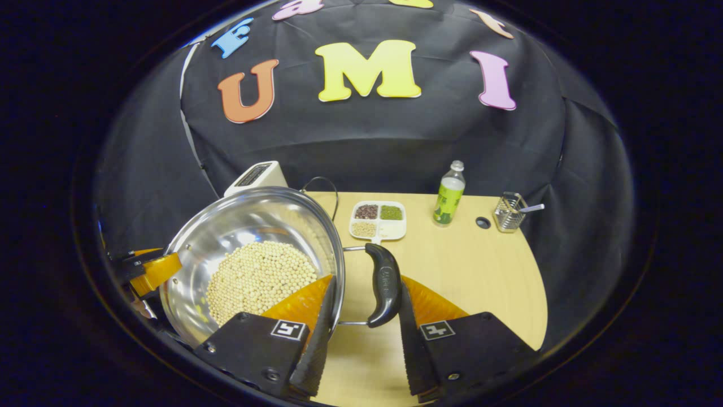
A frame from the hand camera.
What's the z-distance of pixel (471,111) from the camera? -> 19.3in
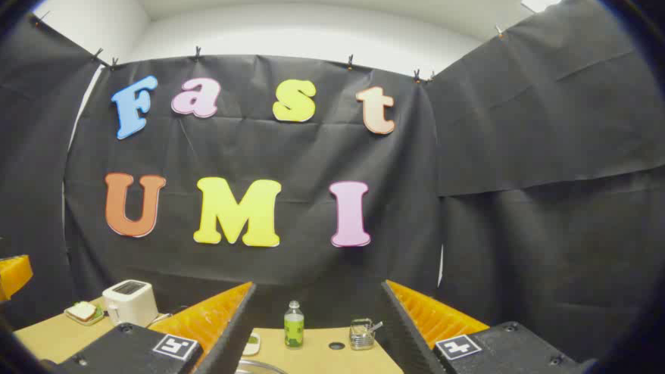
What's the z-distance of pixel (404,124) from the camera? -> 45.9in
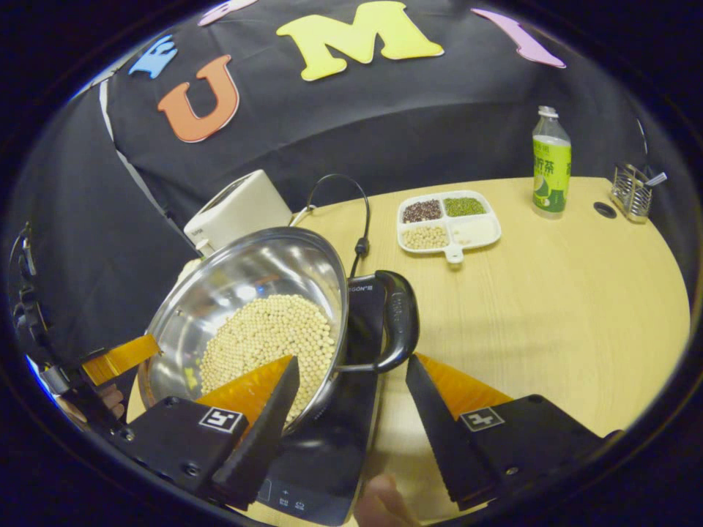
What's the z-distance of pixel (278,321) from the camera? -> 9.7in
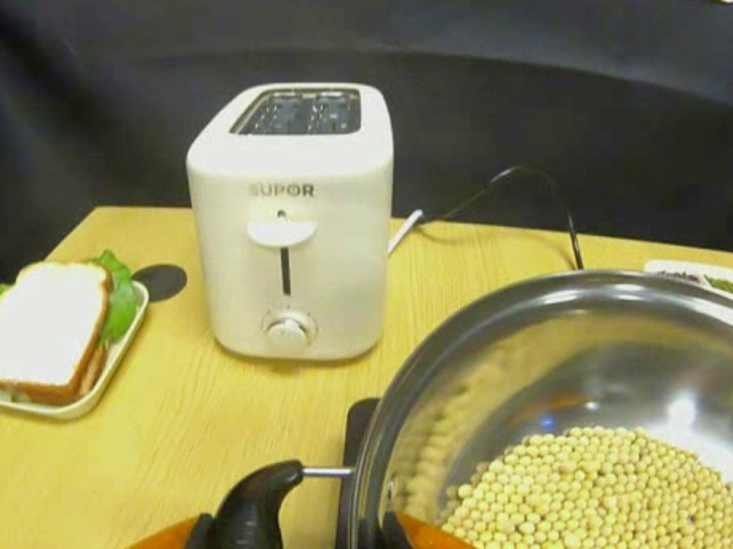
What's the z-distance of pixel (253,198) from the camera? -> 10.7in
